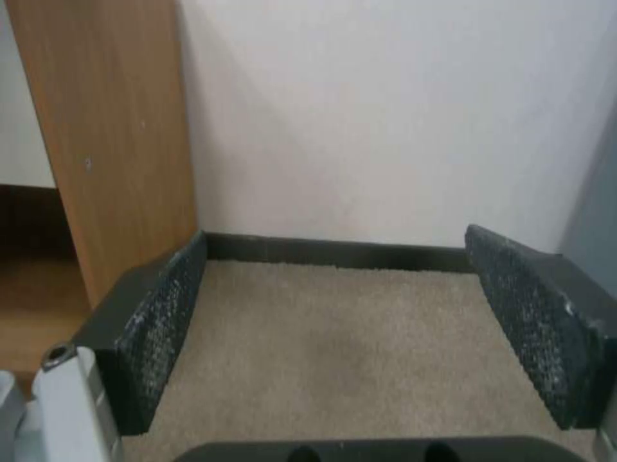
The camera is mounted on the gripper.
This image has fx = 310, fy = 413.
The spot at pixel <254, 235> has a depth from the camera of 28.6 in.
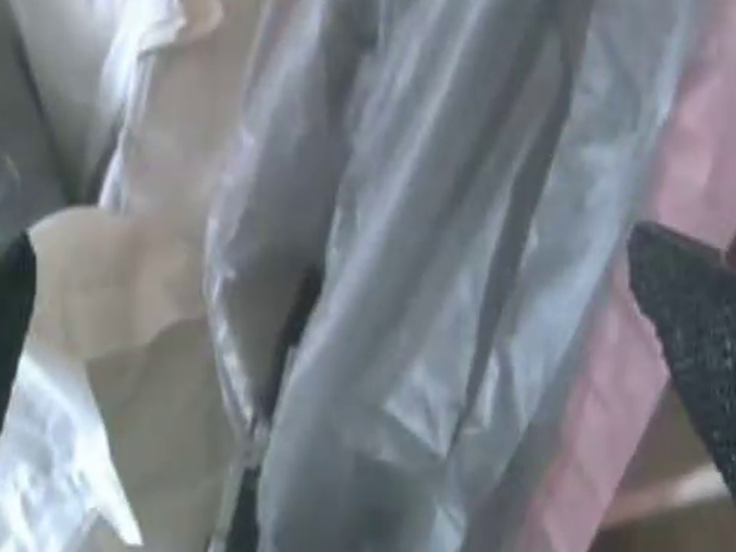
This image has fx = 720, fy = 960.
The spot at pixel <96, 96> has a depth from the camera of 28.0 in.
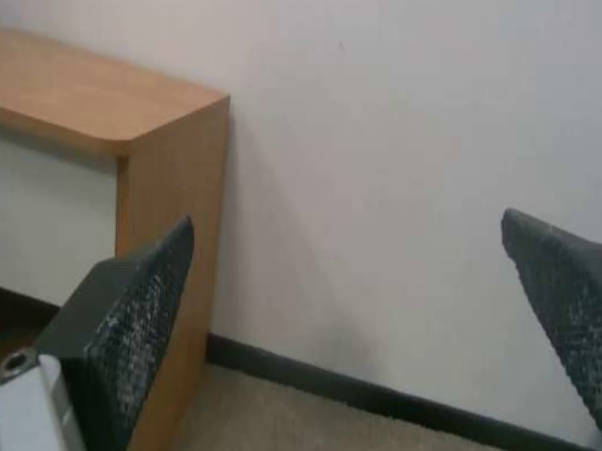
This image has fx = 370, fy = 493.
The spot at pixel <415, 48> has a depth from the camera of 24.2 in.
